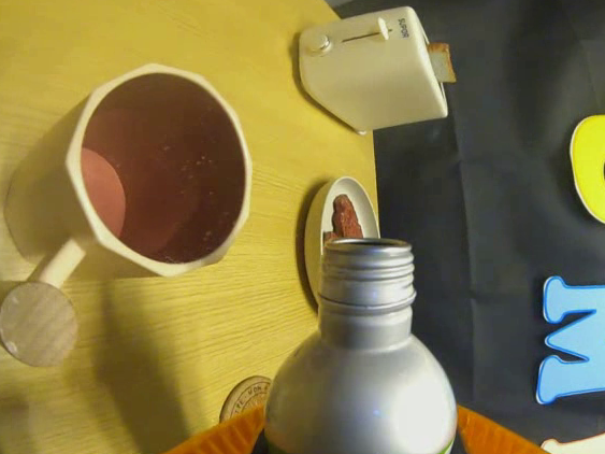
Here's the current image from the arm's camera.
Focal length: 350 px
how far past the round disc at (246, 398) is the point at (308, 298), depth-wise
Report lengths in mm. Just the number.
120
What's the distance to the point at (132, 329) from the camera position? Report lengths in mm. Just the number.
192
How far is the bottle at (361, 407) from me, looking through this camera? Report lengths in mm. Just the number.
81
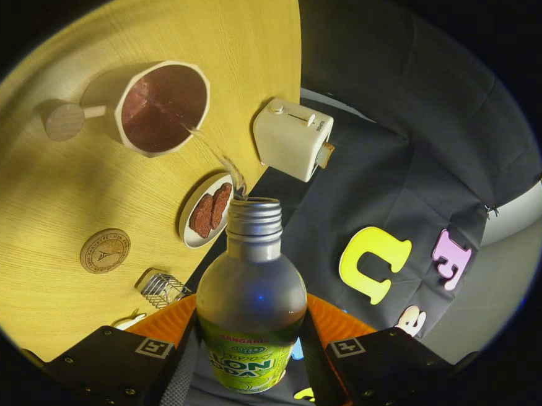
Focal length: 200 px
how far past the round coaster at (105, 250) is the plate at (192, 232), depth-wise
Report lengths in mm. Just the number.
216
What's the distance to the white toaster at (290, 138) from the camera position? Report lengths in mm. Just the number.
406
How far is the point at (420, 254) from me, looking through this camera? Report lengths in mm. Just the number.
747
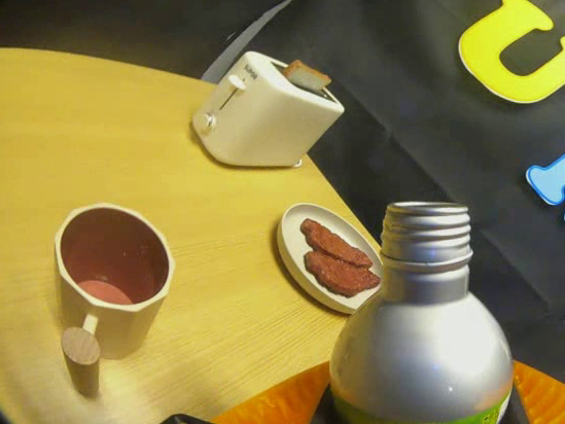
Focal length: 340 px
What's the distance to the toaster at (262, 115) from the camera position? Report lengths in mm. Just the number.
479
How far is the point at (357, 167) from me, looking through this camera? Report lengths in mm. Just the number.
788
